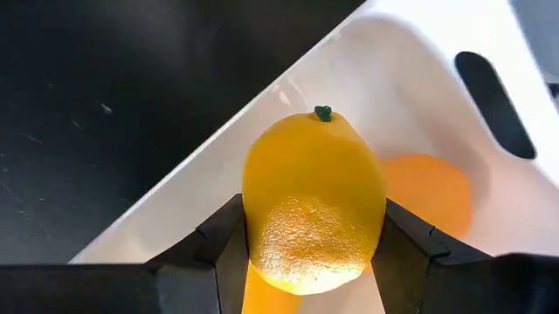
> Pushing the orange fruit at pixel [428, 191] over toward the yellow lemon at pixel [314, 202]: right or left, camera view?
left
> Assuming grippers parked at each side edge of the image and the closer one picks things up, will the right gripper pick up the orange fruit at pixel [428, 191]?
yes
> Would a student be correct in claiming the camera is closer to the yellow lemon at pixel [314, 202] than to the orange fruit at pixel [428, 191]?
yes
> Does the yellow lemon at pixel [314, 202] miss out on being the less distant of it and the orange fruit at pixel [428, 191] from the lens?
no
